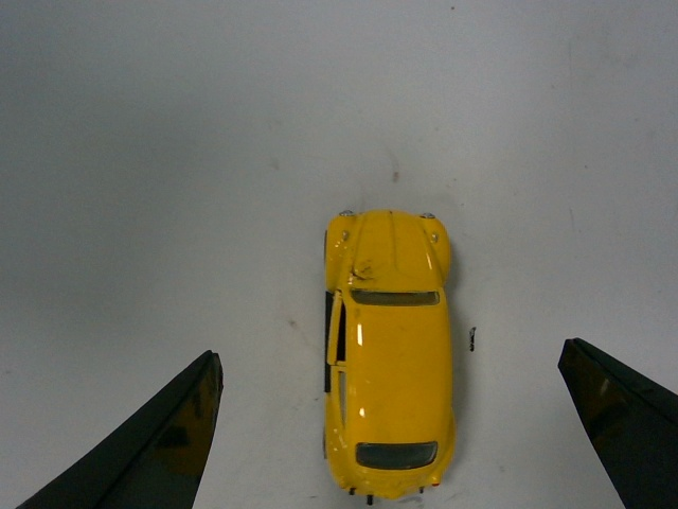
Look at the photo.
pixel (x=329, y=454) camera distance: 5.6 inches
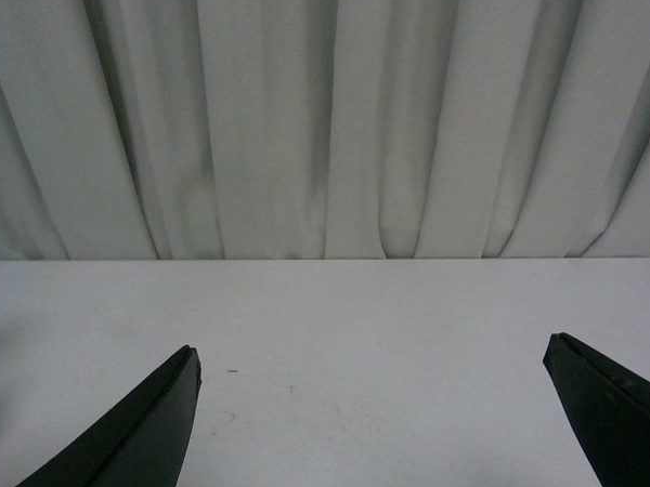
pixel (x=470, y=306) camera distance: 20.6 inches
